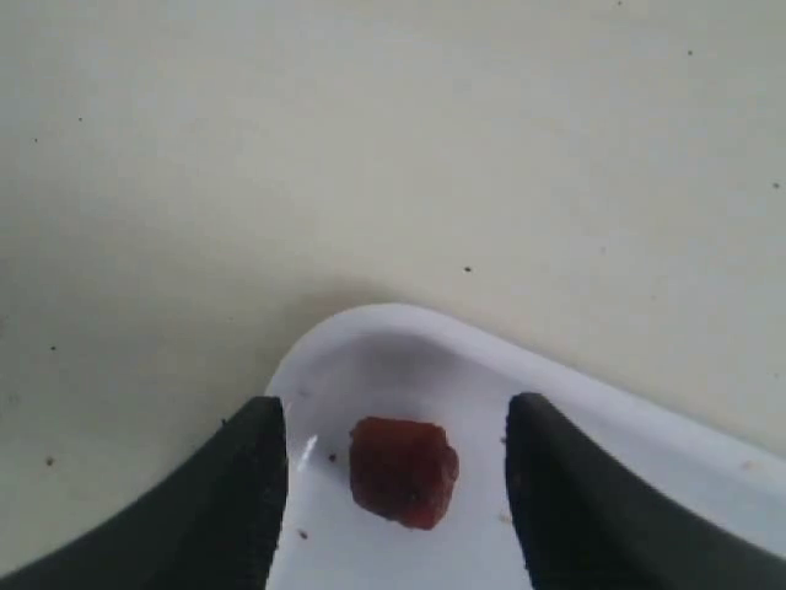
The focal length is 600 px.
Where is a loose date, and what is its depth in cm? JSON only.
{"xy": [403, 472], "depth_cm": 12.8}
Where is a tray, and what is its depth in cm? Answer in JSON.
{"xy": [370, 331], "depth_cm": 14.8}
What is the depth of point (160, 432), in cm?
16.1
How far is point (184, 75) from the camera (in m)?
0.180
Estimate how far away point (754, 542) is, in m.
0.127
